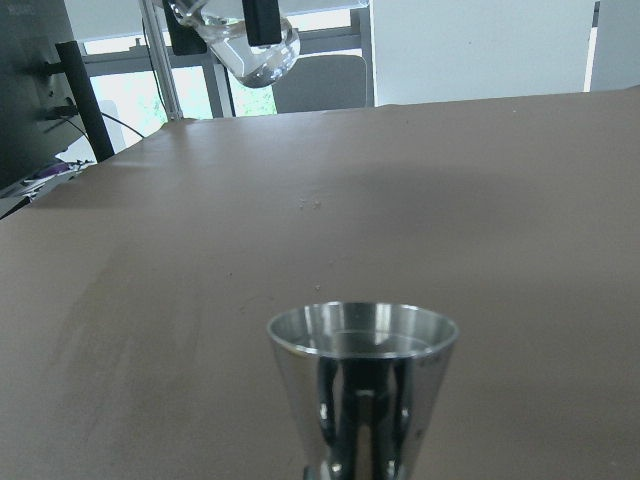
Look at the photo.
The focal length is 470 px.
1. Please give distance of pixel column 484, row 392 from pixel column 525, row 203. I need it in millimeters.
I'd say 359 mm.
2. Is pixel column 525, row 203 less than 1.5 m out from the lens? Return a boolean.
true
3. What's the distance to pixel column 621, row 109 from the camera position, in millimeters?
I'd say 987 mm.
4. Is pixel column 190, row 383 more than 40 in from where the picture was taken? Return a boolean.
false
